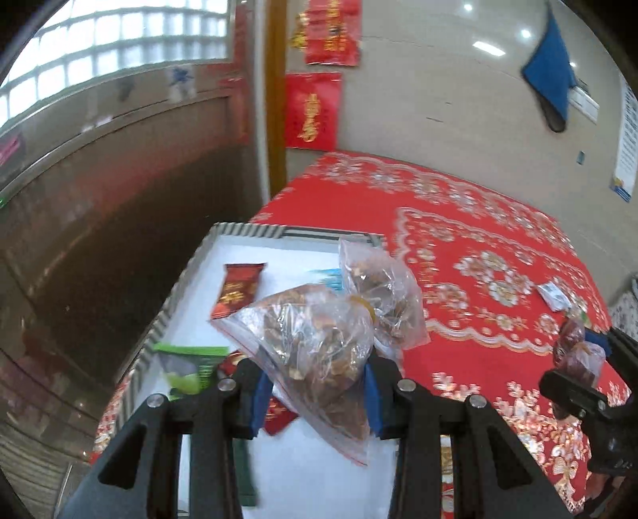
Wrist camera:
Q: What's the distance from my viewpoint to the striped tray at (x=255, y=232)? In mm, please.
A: I'd estimate 313 millimeters.
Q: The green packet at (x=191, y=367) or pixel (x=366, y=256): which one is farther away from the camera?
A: The green packet at (x=191, y=367) is the farther one.
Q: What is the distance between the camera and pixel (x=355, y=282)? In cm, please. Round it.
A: It's 12 centimeters away.
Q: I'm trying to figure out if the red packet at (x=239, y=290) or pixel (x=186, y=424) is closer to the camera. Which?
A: Going with pixel (x=186, y=424).
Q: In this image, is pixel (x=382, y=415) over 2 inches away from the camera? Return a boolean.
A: true
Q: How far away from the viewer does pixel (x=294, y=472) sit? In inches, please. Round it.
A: Somewhere near 6 inches.
